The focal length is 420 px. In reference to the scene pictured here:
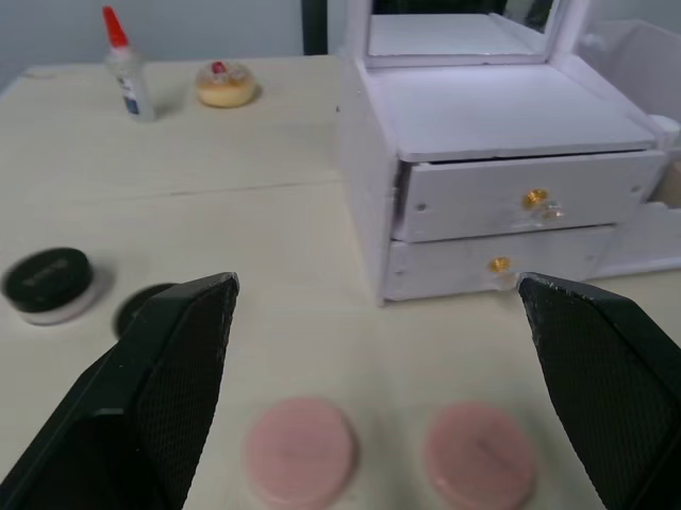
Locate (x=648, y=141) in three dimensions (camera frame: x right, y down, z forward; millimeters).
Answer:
(177, -62, 235)

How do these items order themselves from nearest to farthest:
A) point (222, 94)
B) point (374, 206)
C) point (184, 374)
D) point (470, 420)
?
1. point (184, 374)
2. point (470, 420)
3. point (374, 206)
4. point (222, 94)

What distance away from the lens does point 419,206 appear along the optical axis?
23.7 cm

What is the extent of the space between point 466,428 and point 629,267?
0.193 m

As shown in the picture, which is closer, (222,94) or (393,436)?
(393,436)

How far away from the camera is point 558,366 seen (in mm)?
84

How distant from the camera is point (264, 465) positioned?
0.673ft

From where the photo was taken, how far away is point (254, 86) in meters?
0.563

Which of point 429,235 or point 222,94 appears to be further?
point 222,94

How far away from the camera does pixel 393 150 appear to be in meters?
0.219

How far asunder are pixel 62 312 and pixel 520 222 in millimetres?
300

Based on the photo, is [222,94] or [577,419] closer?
[577,419]

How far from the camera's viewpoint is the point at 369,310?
0.291 meters

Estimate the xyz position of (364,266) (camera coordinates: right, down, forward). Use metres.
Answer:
(0.020, 0.012, 0.322)

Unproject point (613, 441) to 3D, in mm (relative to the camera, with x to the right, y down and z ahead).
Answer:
(45, 31, 67)

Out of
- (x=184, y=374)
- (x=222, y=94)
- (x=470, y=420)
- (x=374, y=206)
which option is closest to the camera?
(x=184, y=374)

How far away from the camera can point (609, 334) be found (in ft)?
0.224

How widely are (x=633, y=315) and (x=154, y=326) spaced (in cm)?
7.9

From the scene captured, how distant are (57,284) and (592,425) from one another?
1.002 feet

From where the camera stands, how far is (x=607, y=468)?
0.068 m

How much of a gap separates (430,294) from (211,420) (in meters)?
0.225

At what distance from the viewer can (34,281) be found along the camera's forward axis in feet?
0.894

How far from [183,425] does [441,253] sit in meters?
0.217
